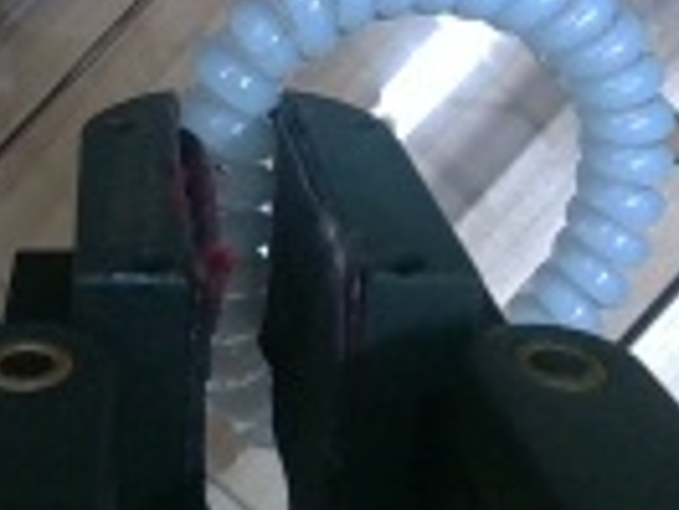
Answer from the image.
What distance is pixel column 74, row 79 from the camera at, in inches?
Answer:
Roughly 6.9 in from the viewpoint.
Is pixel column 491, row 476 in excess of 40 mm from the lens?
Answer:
Yes
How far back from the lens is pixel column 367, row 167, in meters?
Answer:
That's 0.096 m.
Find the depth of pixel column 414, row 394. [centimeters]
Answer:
I'd say 8.4 cm.
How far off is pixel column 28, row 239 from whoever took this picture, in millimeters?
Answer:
Somewhere near 174 mm.
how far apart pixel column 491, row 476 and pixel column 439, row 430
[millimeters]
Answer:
Around 11 mm, point to point.
